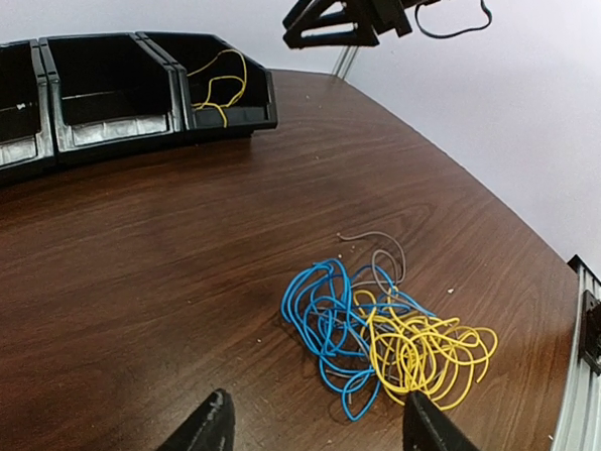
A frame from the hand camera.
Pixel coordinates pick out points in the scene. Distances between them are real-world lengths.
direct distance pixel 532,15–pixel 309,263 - 64.5 centimetres
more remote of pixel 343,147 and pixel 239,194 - Pixel 343,147
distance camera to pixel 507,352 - 27.6 centimetres
